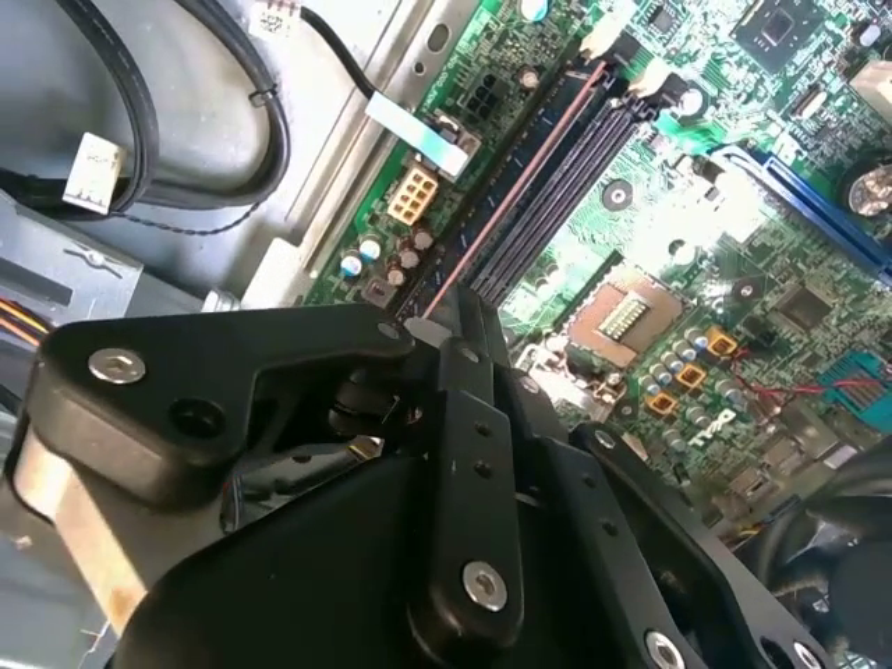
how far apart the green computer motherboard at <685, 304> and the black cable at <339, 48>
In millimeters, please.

Close to 165 mm.

